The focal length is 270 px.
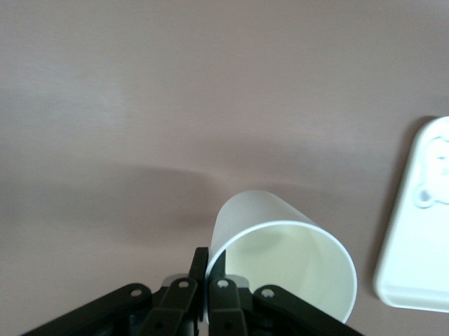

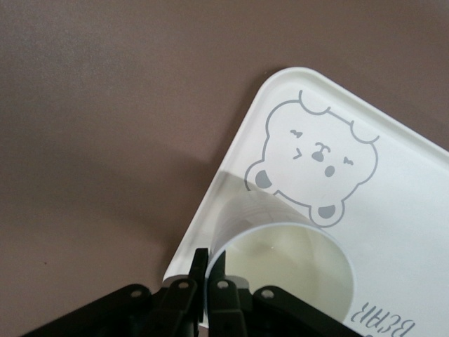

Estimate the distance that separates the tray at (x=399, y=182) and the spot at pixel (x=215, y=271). 185 mm
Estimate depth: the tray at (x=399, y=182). 231 mm
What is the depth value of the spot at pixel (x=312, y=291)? 161 mm
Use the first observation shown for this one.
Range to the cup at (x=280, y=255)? 199 mm
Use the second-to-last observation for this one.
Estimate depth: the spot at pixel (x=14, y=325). 265 mm
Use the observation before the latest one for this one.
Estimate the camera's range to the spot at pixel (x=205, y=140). 264 mm
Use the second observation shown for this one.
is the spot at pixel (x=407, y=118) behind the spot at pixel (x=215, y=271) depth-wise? yes
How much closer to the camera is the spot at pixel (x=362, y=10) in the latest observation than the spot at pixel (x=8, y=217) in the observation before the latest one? 45 mm
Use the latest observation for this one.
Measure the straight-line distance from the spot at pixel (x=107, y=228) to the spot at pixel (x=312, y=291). 158 mm
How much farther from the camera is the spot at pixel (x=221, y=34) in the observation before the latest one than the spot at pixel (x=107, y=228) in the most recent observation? 36 mm
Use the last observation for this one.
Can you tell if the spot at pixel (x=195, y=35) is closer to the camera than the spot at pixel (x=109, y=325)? no
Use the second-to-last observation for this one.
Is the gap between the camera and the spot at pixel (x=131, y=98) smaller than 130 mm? no
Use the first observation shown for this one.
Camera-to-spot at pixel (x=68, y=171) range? 251 mm
